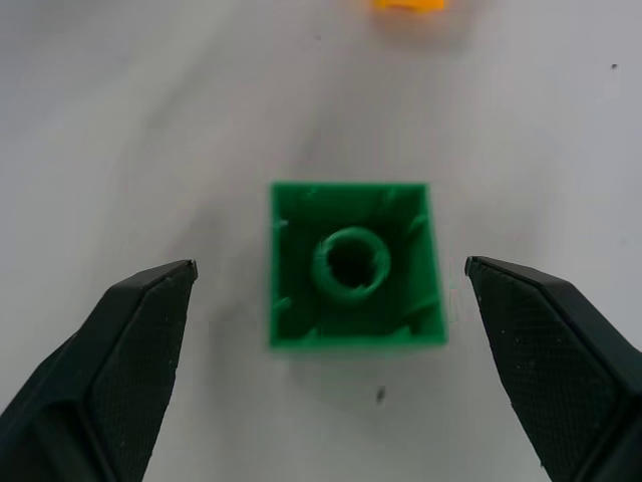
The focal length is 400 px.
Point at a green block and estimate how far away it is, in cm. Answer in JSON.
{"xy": [362, 235], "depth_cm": 9.9}
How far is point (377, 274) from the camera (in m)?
0.098
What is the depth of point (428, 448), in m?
0.091
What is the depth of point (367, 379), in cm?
10.0
